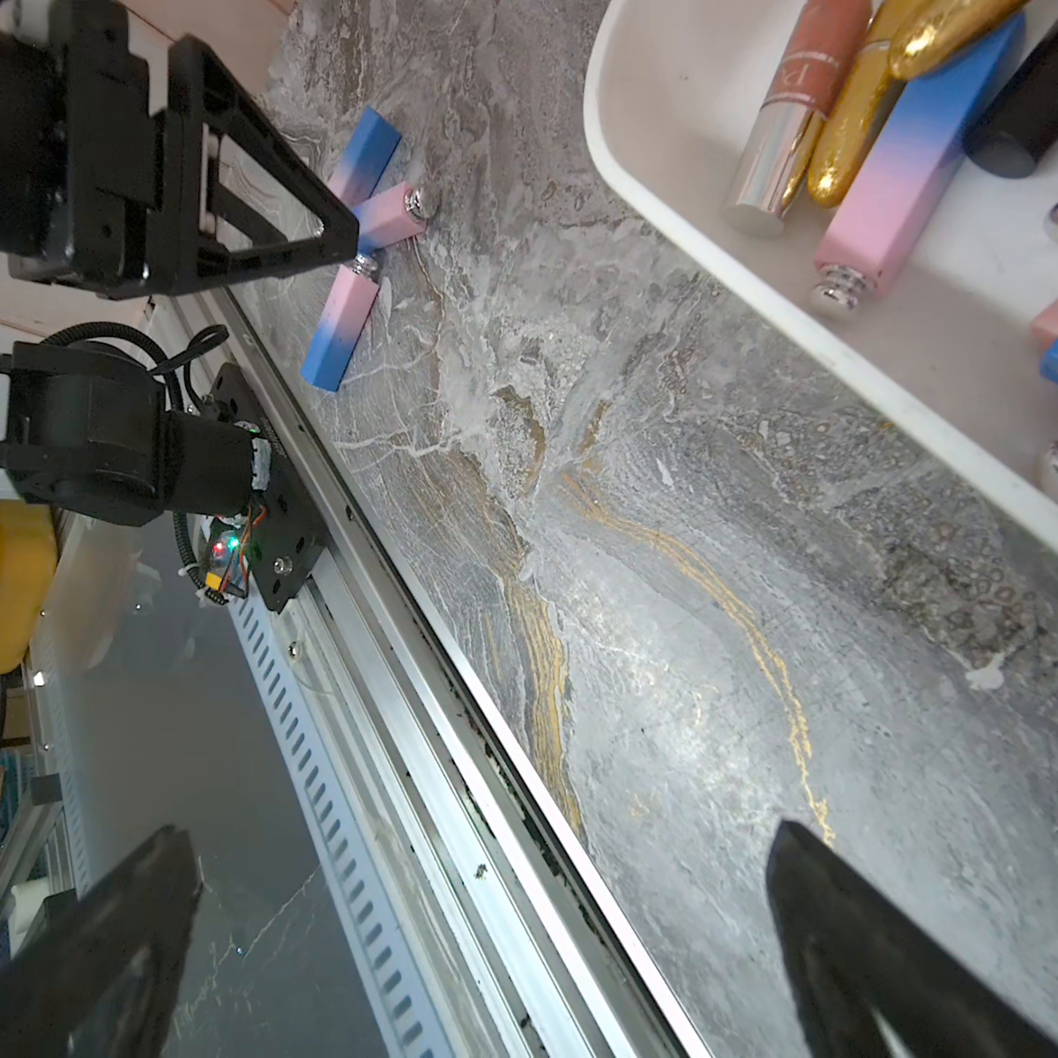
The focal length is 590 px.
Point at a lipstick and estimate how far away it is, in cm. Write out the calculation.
Position in the image: (827, 34)
Edges: (765, 99), (824, 123)
Size in the image = √((824 − 765)² + (123 − 99)²) = 64 px
Actual size ≈ 2.1 cm
Depth = focal length × actual size ÷ size in the image = 590 × 2.1 ÷ 64 = 19.4 cm
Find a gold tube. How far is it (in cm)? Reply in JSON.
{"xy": [868, 97], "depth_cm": 18.2}
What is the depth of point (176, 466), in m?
0.362
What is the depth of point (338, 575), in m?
0.363
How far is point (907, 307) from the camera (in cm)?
18.5
